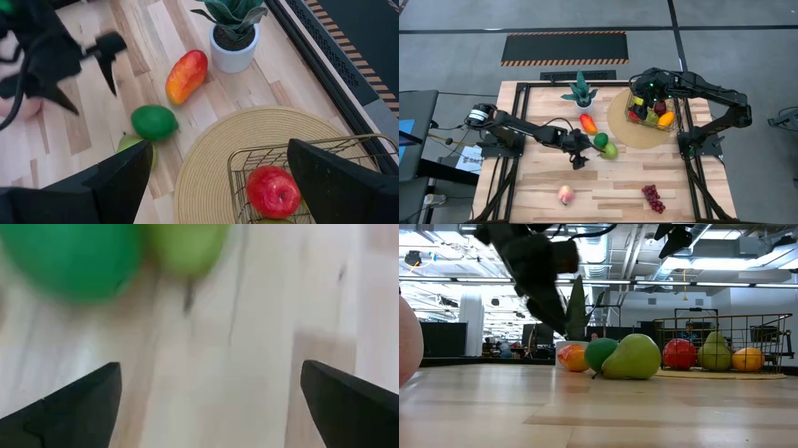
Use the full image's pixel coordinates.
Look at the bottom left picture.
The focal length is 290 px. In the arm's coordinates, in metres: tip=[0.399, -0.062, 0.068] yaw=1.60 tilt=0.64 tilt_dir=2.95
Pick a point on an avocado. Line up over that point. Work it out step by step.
Avocado: at (65, 239)
Where the gripper would land: (182, 388)
Offset right in the image ≈ -0.062 m
Offset up in the image ≈ 0.063 m
Image right, in the arm's axes = (cos(yaw), sin(yaw)) = (cos(1.60), sin(1.60)) = (-0.029, 1.000)
Image up, in the arm's axes = (-sin(yaw), cos(yaw)) = (-1.000, -0.029)
Move = offset right · image right + offset up · image up = -0.062 · (-0.029, 1.000) + 0.063 · (-1.000, -0.029) = (-0.061, -0.064) m
Target = tip + move = (0.399, -0.062) + (-0.061, -0.064) = (0.338, -0.126) m
Length of the move = √((-0.061)² + (-0.064)²) = 0.088 m
Lined up to begin with (within 0.02 m)? 0.088 ≥ 0.02, so no
